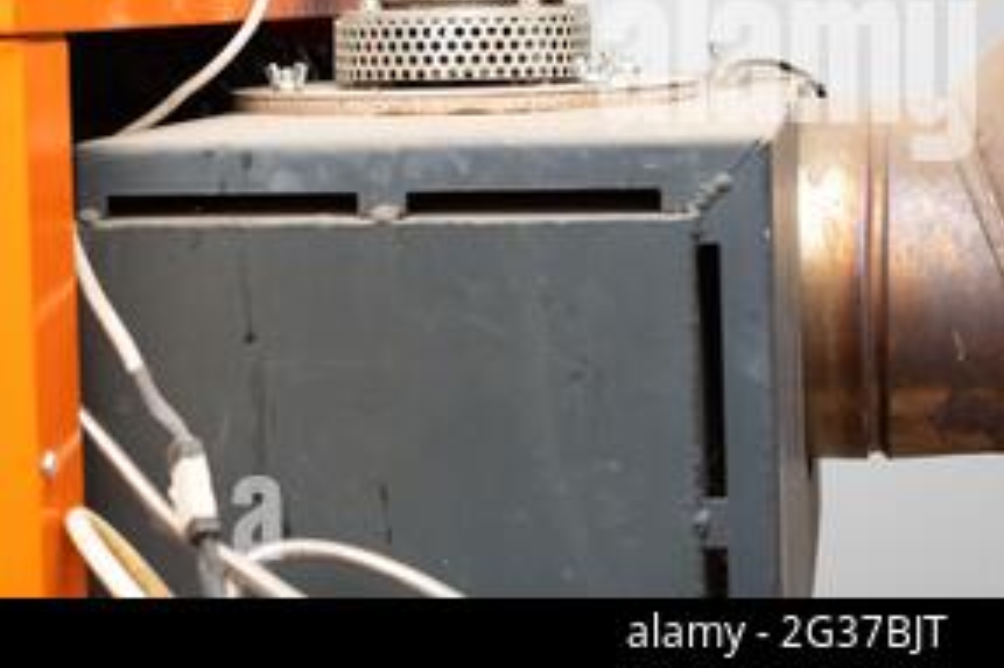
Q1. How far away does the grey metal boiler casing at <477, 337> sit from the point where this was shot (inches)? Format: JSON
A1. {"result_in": 52.0}

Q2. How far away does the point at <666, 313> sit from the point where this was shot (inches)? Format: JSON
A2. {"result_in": 51.9}

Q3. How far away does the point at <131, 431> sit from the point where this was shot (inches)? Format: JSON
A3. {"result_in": 52.0}

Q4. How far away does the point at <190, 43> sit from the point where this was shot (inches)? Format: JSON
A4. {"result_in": 61.2}

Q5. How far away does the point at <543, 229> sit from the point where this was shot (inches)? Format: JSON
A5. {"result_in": 51.7}

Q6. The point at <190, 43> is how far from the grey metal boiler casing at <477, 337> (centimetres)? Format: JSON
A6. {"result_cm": 33.6}

